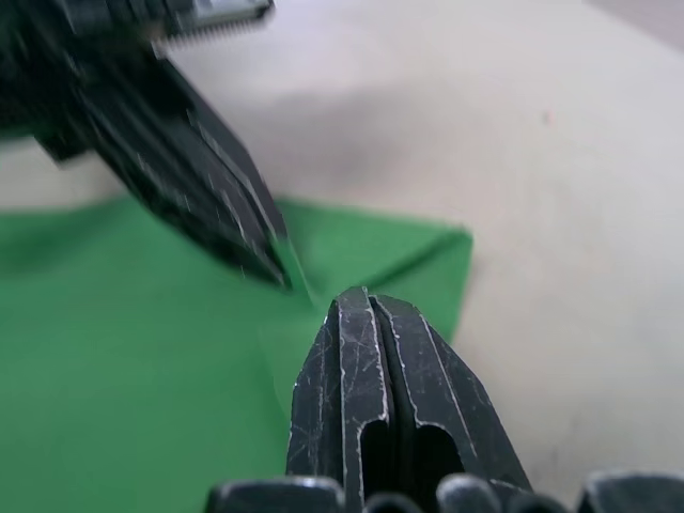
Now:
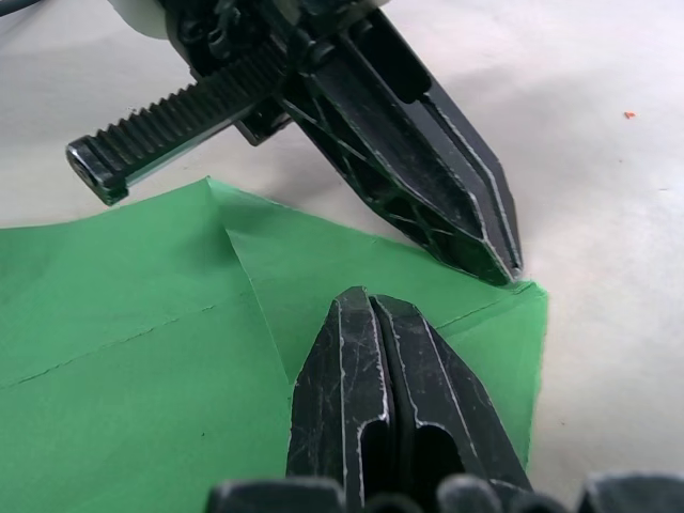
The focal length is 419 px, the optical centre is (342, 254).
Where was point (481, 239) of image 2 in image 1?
moved
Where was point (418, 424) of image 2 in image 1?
on the gripper
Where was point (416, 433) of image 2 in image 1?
on the gripper
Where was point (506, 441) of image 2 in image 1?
on the gripper
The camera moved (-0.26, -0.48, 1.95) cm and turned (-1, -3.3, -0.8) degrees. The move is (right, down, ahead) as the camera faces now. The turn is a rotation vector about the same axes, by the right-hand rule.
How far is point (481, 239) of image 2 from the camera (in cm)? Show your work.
Same point in image 1: it moved, so can't triangulate
Depth ≈ 10.1 cm
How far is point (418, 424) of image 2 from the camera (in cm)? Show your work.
Same point in image 1: it moves with the camera, so can't triangulate
Depth ≈ 5.8 cm
